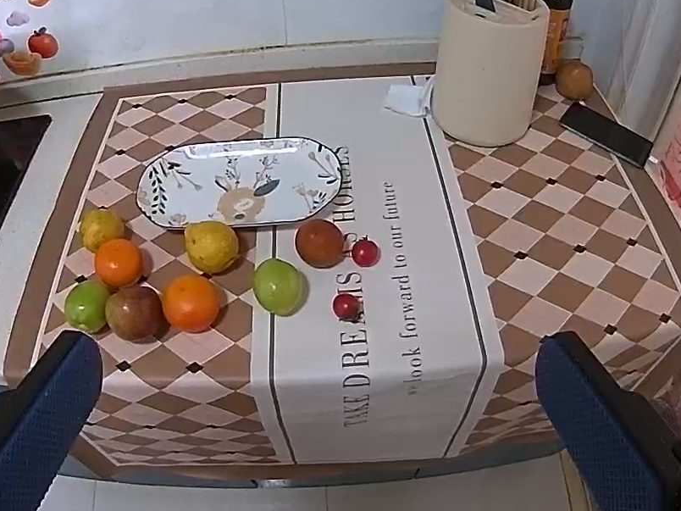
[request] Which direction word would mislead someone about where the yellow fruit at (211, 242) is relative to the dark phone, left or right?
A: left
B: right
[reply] B: right
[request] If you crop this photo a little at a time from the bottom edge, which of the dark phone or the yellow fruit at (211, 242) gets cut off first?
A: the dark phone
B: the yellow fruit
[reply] B: the yellow fruit
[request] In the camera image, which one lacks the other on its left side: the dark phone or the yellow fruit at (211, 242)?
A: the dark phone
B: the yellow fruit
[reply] B: the yellow fruit
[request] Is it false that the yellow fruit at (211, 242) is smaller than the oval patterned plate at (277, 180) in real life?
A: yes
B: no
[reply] B: no
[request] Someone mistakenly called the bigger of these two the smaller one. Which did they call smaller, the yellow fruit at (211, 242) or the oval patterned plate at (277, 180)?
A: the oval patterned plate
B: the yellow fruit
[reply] A: the oval patterned plate
